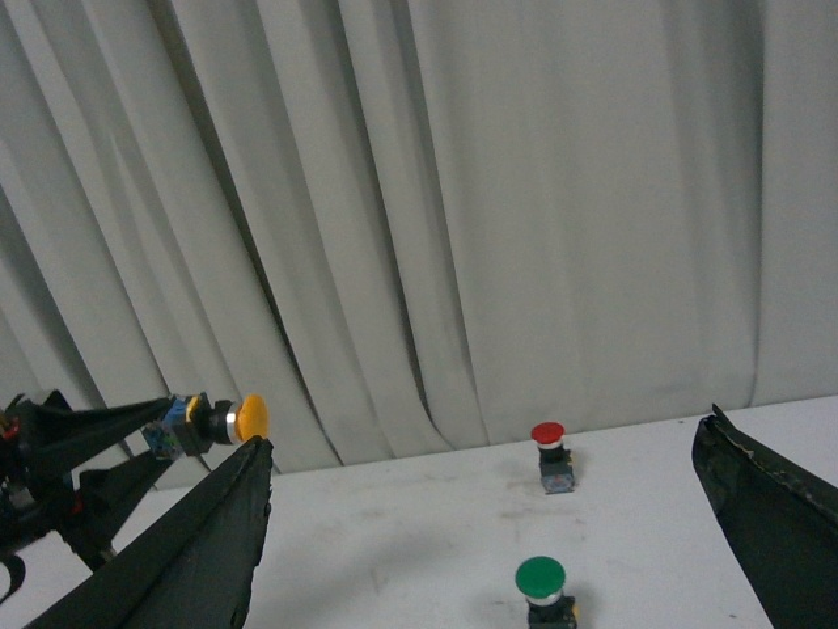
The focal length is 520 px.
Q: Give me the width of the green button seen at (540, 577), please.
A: 0.036 m
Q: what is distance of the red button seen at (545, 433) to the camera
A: 0.580 m
